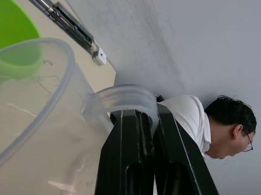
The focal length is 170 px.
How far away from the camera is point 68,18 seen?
49.4 cm

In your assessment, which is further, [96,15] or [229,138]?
[229,138]

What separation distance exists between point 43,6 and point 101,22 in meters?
0.202

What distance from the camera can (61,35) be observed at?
0.476 metres

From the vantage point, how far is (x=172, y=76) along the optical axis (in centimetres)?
74.7

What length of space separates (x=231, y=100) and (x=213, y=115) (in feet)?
0.386

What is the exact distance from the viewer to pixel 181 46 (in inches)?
24.88

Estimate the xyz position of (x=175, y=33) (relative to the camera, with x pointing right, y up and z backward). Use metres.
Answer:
(0.161, 0.230, -0.595)

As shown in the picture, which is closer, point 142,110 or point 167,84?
point 142,110

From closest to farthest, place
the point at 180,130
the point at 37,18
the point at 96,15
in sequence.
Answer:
the point at 180,130, the point at 37,18, the point at 96,15

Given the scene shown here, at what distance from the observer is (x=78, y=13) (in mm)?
571

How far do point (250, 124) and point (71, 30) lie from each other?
0.886 meters

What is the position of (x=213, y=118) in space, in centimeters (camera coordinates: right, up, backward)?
(40.2, -10.1, -80.4)

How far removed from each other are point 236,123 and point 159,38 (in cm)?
55.8

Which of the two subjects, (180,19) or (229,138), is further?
(229,138)

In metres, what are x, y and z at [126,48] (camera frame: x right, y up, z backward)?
(-0.017, 0.195, -0.662)

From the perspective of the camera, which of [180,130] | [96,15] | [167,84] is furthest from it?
[167,84]

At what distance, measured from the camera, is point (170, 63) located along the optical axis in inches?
27.52

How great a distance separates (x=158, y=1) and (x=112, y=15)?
0.157 m

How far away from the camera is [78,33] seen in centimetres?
52.6

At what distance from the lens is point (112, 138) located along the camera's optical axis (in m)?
0.063

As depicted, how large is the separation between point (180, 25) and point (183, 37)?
53mm

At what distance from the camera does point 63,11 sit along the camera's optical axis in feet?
1.540
